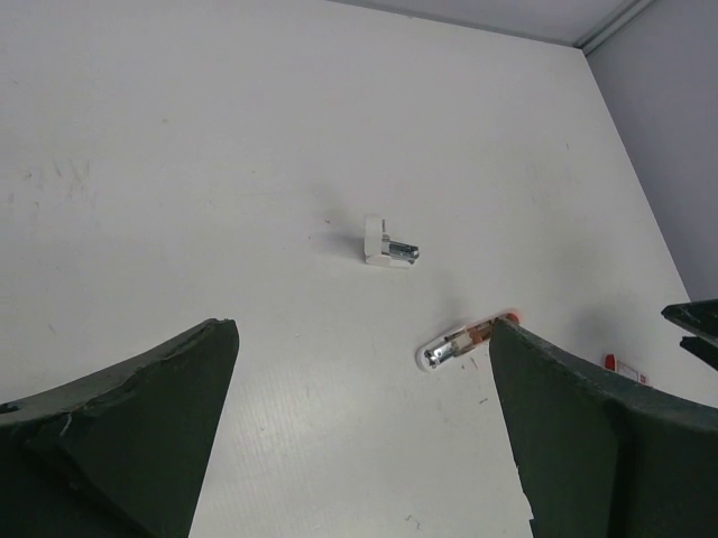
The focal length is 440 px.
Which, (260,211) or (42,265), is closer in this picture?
(42,265)

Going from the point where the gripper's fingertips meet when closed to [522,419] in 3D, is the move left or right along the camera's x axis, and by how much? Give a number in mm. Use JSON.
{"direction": "right", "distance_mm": 44}

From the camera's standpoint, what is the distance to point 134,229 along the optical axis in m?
0.359

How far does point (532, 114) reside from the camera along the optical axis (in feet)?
2.187

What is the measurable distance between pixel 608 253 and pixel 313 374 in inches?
19.61

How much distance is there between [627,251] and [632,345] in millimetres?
152

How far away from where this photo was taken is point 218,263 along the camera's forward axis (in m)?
0.382

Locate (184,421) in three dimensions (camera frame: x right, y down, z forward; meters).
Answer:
(-0.044, 0.037, 0.110)

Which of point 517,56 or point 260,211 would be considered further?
point 517,56

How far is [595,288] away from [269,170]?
46.7cm

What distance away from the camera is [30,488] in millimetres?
61

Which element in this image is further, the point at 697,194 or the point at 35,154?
the point at 697,194

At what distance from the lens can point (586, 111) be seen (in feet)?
2.436

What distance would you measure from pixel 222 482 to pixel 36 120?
0.323 meters

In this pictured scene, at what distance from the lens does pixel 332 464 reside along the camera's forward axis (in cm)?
37.4

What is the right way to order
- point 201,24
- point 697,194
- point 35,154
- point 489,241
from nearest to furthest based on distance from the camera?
1. point 35,154
2. point 201,24
3. point 489,241
4. point 697,194

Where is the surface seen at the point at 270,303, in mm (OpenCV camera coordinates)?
(-79, 27, 393)

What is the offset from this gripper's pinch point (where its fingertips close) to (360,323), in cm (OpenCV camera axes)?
(0.1, 3.0, 27.7)

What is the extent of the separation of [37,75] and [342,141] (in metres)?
0.278

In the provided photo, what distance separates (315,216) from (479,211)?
223 mm

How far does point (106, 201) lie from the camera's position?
35.6cm

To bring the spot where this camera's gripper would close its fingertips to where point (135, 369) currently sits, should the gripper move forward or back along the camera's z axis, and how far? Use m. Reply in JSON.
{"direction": "back", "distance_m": 0.053}

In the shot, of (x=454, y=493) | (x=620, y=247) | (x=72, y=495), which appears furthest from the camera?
(x=620, y=247)

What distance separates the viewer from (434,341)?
45.7cm

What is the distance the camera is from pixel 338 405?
39.2 cm

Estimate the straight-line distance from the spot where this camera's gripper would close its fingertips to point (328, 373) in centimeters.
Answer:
25.9

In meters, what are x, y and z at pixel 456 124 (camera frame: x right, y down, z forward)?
(0.127, -0.196, 0.578)
